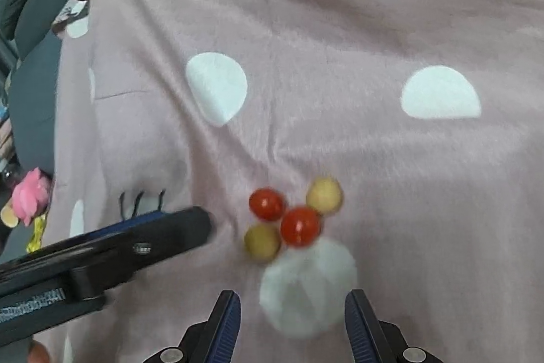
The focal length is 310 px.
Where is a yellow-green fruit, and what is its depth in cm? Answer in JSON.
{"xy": [261, 239], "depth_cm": 21.8}
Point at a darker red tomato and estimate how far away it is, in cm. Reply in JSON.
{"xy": [267, 203], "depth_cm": 23.3}
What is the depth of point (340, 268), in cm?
19.7
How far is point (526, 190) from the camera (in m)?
0.145
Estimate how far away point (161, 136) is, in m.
0.258
